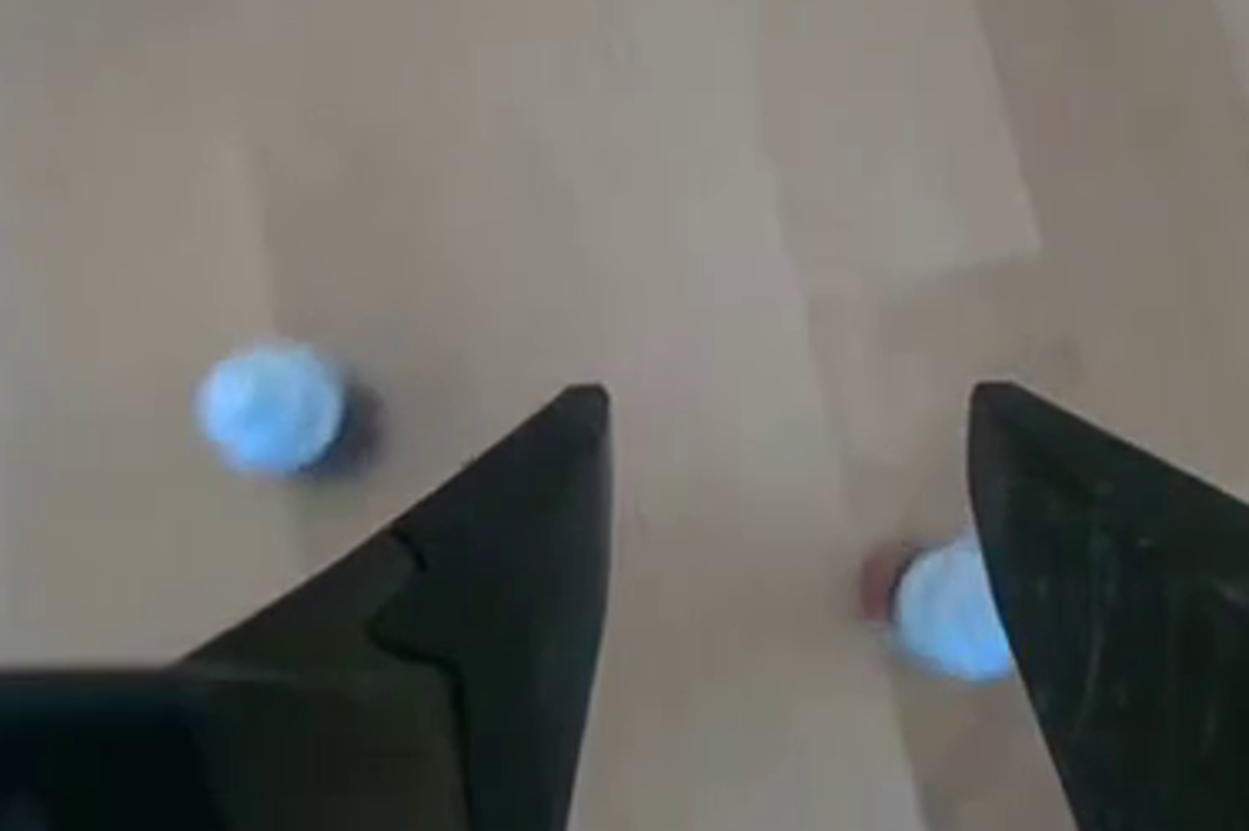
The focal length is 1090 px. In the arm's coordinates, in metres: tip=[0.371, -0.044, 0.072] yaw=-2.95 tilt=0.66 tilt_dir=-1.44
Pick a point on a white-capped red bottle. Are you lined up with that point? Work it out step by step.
White-capped red bottle: at (950, 612)
Spot straight below the gripper: (721, 510)
Offset right in the image ~ 0.028 m
Offset up in the image ~ -0.017 m
Image right, in the arm's axes = (cos(yaw), sin(yaw)) = (cos(-2.95), sin(-2.95)) = (-0.982, -0.190)
Image up, in the arm's axes = (-sin(yaw), cos(yaw)) = (0.190, -0.982)
Move = offset right * image right + offset up * image up = 0.028 * (-0.982, -0.190) + (-0.017) * (0.190, -0.982) = (-0.031, 0.011) m
Goal = tip + move = (0.371, -0.044) + (-0.031, 0.011) = (0.340, -0.033) m
Distance to move = sqrt((-0.031)**2 + 0.011**2) = 0.033 m
Lined up (within 0.02 m)? 0.033 >= 0.02, so no
